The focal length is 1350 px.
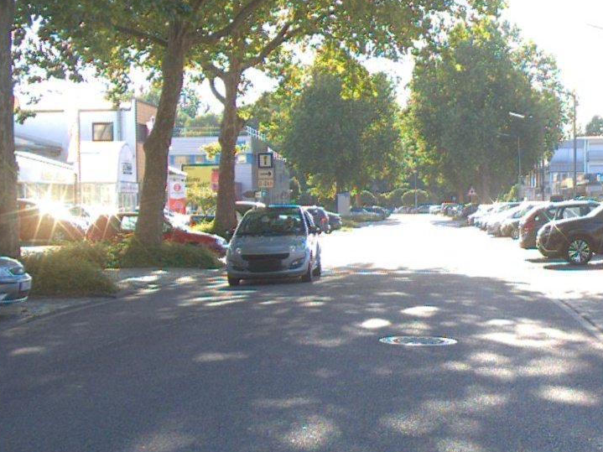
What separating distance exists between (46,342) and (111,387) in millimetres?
4621

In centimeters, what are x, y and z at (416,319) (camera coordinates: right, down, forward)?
(151, 116, 1774)

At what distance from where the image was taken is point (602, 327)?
651 inches

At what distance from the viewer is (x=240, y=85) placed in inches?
2030

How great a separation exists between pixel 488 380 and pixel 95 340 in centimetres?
612

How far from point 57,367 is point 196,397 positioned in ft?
10.7

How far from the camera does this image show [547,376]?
12.2 m

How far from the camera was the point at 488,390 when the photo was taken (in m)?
11.3

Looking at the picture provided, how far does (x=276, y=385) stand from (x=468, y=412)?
2.02m

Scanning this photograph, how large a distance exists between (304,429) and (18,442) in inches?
76.1

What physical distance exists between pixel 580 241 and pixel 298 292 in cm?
1169

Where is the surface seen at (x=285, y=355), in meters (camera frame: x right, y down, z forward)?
(-0.15, 1.25, 13.81)

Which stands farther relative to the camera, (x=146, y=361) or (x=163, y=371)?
(x=146, y=361)

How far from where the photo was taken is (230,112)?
168ft

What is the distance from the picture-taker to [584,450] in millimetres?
8573

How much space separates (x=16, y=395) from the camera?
11933 mm

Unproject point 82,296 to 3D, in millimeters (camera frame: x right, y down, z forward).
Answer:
(-3773, 1162, 24231)

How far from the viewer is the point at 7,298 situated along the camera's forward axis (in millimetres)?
19524

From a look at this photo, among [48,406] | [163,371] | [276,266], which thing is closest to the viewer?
[48,406]

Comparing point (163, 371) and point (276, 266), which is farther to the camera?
point (276, 266)

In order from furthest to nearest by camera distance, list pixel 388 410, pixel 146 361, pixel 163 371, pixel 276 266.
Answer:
pixel 276 266 → pixel 146 361 → pixel 163 371 → pixel 388 410

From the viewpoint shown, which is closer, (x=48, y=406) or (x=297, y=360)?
(x=48, y=406)

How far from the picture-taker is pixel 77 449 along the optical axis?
9.07 meters
